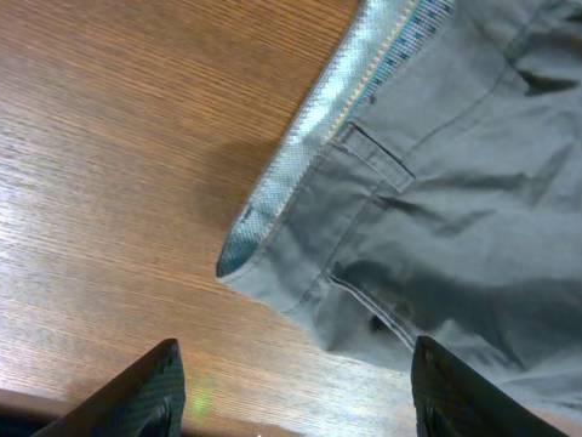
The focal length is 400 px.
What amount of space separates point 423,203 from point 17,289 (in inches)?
9.34

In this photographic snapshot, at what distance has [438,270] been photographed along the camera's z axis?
219 millimetres

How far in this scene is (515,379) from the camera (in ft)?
0.729

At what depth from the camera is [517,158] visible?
0.191 metres

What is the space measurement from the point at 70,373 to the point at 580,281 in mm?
327

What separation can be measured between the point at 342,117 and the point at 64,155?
0.461 feet

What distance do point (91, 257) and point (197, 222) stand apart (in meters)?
0.065

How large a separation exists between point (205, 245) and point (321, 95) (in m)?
0.104

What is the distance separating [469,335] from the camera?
21.6cm

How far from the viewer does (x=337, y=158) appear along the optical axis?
0.637 ft

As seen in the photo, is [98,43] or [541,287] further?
[541,287]

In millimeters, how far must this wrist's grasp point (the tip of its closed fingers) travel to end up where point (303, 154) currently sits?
123

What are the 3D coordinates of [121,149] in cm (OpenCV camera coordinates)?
(-8.5, -3.4, 20.0)

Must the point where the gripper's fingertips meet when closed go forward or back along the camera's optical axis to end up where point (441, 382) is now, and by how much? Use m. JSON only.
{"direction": "back", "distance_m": 0.020}

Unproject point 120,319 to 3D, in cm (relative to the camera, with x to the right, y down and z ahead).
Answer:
(-10.5, 6.3, 24.5)

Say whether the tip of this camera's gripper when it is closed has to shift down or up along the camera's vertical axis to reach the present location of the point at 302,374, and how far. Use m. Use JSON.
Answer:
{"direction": "down", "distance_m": 0.073}

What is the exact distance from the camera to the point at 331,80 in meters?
0.186

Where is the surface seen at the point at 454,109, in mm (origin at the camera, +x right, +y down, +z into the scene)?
(74, -49, 176)

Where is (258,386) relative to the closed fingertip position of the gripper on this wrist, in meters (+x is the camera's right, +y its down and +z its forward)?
(-0.024, 0.083, 0.178)

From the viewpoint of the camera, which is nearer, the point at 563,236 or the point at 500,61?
the point at 500,61

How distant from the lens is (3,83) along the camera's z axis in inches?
7.26

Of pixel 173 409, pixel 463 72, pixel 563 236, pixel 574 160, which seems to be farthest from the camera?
pixel 563 236

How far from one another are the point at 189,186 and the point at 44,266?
0.100 meters

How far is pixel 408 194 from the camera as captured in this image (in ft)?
0.668

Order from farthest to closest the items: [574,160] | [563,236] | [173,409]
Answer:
1. [563,236]
2. [574,160]
3. [173,409]

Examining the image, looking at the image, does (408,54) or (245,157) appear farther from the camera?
(245,157)

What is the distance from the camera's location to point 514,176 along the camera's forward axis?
0.644 ft
